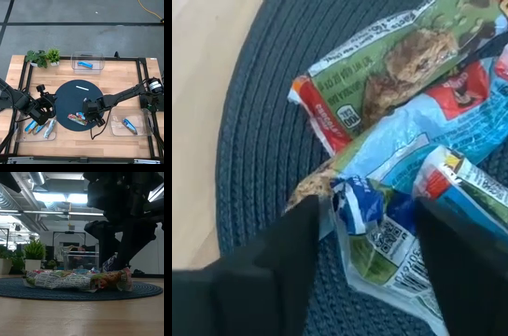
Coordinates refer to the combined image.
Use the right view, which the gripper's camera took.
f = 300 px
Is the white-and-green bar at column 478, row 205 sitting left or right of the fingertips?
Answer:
right
